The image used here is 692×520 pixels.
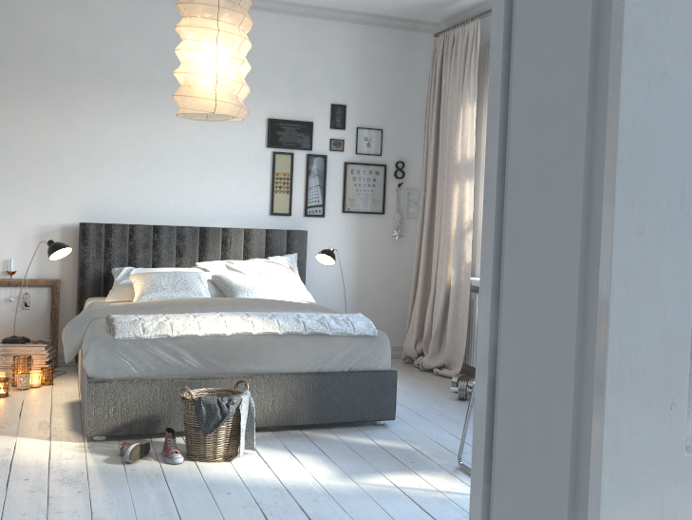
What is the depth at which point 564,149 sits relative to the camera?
1.20m

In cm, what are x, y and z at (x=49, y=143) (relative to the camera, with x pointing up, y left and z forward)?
(84, 212, 619)

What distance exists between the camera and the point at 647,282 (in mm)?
1093

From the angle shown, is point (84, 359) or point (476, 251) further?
point (476, 251)

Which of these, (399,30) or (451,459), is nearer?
(451,459)

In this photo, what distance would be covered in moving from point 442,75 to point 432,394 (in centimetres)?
250

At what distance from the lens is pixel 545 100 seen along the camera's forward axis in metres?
1.25

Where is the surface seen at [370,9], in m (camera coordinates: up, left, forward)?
(1.99, -0.20, 6.62)

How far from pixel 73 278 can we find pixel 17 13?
6.27 ft

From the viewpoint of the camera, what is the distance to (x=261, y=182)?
263 inches

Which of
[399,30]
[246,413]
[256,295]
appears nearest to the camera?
[246,413]

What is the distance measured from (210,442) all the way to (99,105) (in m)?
3.23

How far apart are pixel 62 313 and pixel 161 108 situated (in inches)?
65.8

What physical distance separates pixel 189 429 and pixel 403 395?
1.93 m

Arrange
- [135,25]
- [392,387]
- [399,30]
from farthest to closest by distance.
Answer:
[399,30] > [135,25] > [392,387]

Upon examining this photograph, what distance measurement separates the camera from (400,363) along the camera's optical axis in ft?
22.4

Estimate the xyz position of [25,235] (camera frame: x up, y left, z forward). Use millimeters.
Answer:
(179, 2287, 6178)

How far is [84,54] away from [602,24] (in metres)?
5.68

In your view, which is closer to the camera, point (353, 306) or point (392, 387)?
point (392, 387)

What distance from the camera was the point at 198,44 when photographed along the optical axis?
362 cm

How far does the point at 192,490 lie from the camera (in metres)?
3.62

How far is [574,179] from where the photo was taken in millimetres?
1171

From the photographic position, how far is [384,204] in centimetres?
700
